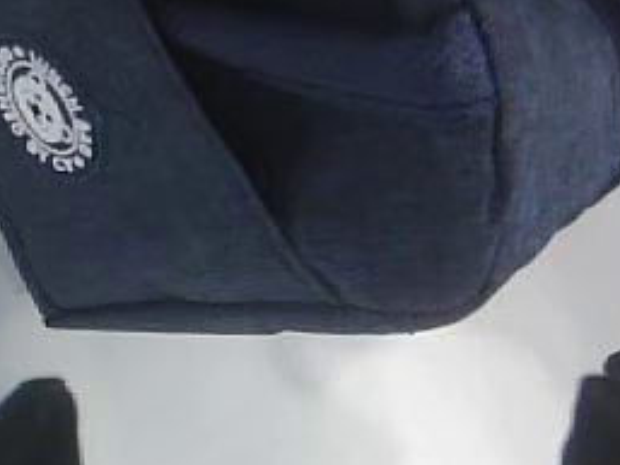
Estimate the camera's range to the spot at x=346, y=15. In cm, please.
19.0 cm
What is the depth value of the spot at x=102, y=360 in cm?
33.1 cm
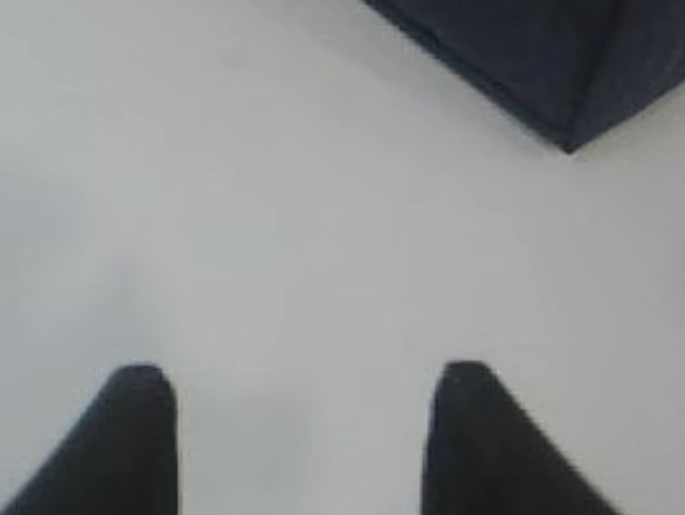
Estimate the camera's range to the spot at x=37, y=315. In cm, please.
41.2 cm
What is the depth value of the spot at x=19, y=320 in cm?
41.1 cm
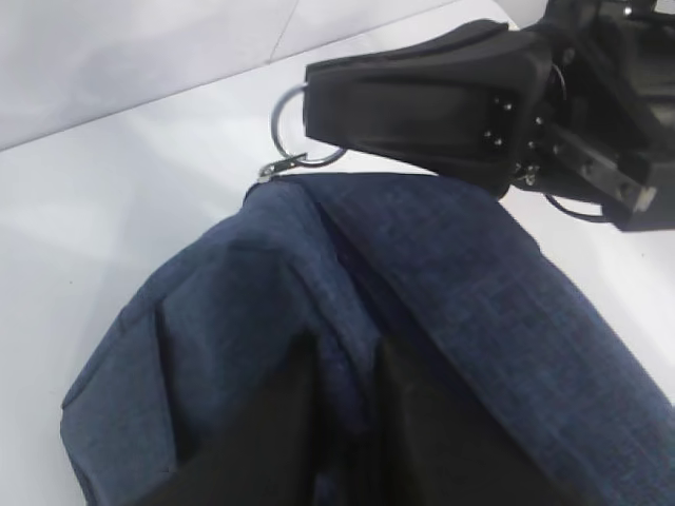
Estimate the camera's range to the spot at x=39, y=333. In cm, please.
24.4 cm
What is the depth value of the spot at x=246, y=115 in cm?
35.2 cm
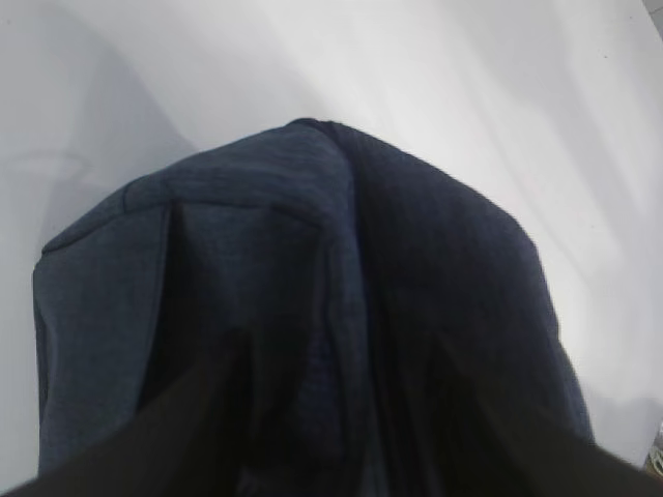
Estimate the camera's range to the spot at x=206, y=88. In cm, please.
28.9 cm
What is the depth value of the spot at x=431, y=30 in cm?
38.5 cm
